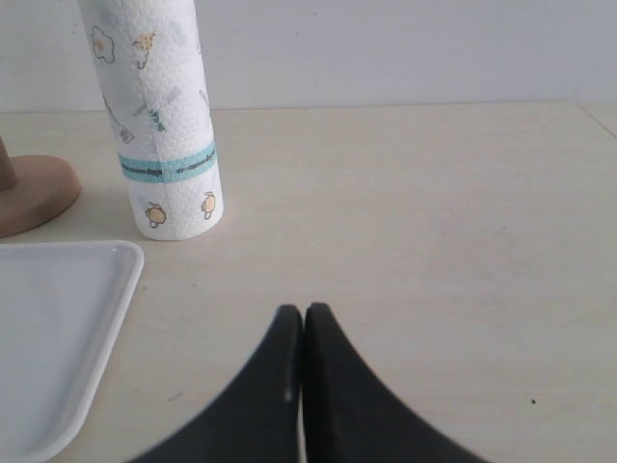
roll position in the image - (154, 116)
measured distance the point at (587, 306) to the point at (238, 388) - 354 mm.
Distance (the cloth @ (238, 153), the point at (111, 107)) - Not in the image.
